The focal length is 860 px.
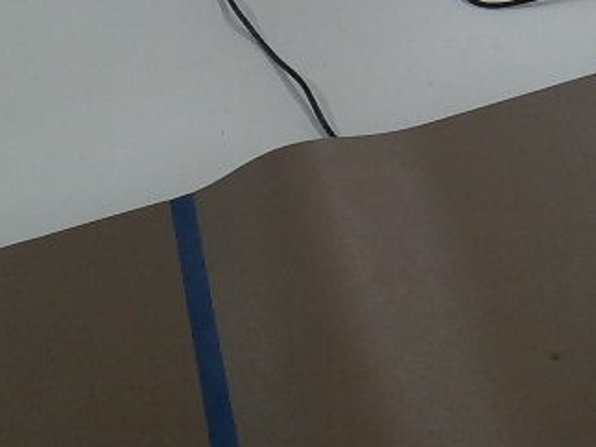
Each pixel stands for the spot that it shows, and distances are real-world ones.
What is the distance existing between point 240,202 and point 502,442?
0.474 feet

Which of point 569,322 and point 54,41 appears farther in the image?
point 54,41

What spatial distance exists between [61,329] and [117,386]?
36mm

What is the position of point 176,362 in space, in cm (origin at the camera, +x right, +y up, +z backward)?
(-4.5, -5.2, -32.3)

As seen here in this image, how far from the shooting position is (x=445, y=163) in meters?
0.35

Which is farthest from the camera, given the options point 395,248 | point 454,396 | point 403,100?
point 403,100

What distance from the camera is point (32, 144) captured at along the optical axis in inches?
21.39

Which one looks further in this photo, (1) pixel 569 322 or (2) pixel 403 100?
(2) pixel 403 100

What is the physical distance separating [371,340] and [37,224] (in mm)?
266

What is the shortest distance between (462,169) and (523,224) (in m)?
0.04

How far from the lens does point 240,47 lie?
557mm

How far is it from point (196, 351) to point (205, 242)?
0.156 ft

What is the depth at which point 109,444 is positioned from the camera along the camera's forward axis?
0.31 m

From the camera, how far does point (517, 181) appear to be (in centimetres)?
33.5

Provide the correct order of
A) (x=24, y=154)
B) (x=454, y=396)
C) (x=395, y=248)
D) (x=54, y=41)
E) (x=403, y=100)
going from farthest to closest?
(x=54, y=41), (x=24, y=154), (x=403, y=100), (x=395, y=248), (x=454, y=396)

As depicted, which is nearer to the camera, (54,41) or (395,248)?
(395,248)

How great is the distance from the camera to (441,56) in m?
0.52

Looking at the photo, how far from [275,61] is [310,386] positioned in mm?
286

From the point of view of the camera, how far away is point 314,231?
1.118ft

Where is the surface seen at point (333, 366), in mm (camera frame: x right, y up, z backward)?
(13, -52, -308)

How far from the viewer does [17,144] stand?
0.55m

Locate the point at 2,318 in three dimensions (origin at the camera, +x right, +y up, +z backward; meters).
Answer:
(-0.116, -0.038, -0.350)

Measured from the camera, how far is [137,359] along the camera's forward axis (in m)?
0.33
